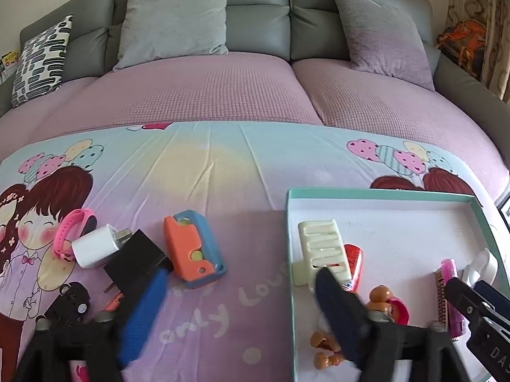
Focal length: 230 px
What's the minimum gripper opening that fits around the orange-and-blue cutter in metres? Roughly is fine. About 0.04 m.
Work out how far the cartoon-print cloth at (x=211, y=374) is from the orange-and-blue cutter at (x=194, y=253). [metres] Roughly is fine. Looks like 0.10 m.
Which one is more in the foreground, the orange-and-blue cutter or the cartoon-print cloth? I'd say the cartoon-print cloth.
